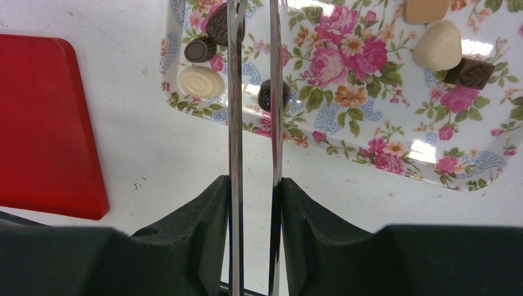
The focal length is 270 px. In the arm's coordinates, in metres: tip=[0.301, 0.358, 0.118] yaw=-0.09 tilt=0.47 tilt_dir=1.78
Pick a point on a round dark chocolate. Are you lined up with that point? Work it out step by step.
Round dark chocolate: pixel (264, 96)
Going straight down, the gripper lands at: (271, 124)
Error right in the picture ≈ -0.005 m
Error up in the picture ≈ 0.026 m
Picture right, in the arm's axes = (cos(yaw), sin(yaw)) = (cos(-0.09), sin(-0.09)) = (0.996, -0.090)
Picture up, in the arm's axes = (-sin(yaw), cos(yaw)) = (0.090, 0.996)
Move = error right · picture right + error up · picture up = -0.005 · (0.996, -0.090) + 0.026 · (0.090, 0.996) = (-0.003, 0.026) m
Target = tip + move = (0.301, 0.358) + (-0.003, 0.026) = (0.298, 0.384) m
Length of the move = √((-0.003)² + 0.026²) = 0.026 m
Lined up (within 0.02 m)? 0.026 ≥ 0.02, so no
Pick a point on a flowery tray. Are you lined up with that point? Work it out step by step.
Flowery tray: pixel (369, 130)
Going straight down, the gripper lands at: (271, 124)
Error right in the picture ≈ 0.086 m
Error up in the picture ≈ -0.003 m
Picture right, in the arm's axes = (cos(yaw), sin(yaw)) = (cos(-0.09), sin(-0.09)) = (0.996, -0.090)
Picture up, in the arm's axes = (-sin(yaw), cos(yaw)) = (0.090, 0.996)
Move = error right · picture right + error up · picture up = 0.086 · (0.996, -0.090) + (-0.003) · (0.090, 0.996) = (0.085, -0.011) m
Target = tip + move = (0.301, 0.358) + (0.085, -0.011) = (0.386, 0.347) m
Length of the move = √(0.085² + (-0.011)²) = 0.086 m
Lined up (within 0.02 m)? 0.086 ≥ 0.02, so no
